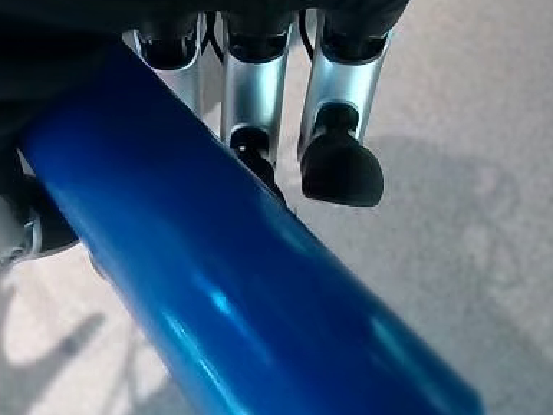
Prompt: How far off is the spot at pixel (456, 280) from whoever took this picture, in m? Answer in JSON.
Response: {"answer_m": 0.421}

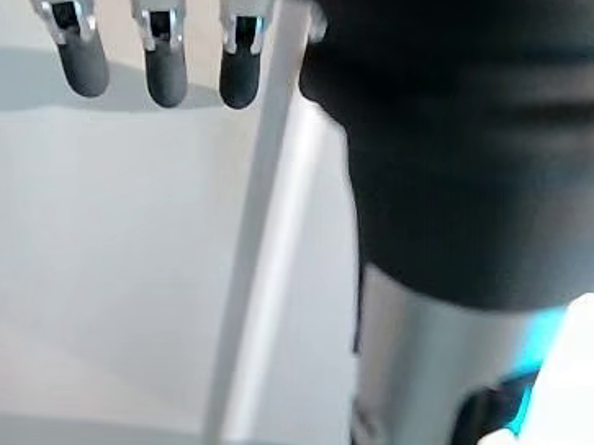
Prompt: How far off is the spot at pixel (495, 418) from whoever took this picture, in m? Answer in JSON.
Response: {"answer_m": 0.070}

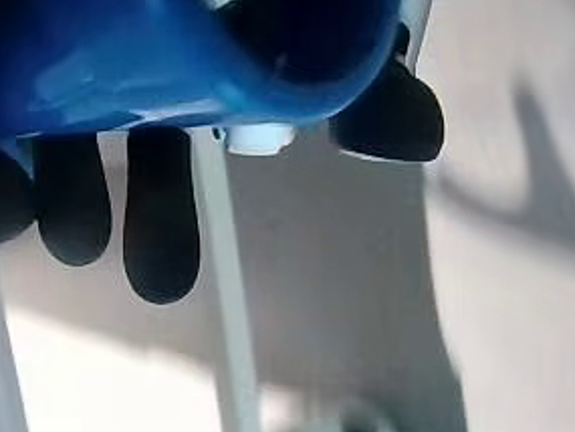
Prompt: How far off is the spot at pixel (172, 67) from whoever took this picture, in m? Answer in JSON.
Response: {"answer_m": 0.060}

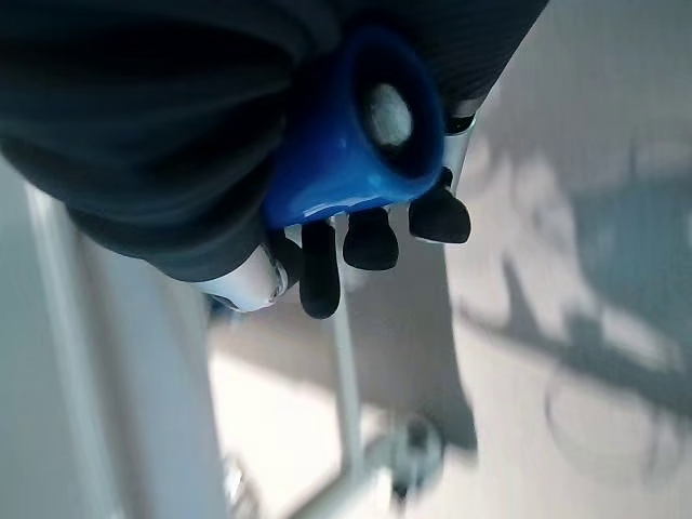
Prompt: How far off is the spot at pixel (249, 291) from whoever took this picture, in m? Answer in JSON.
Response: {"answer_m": 0.105}

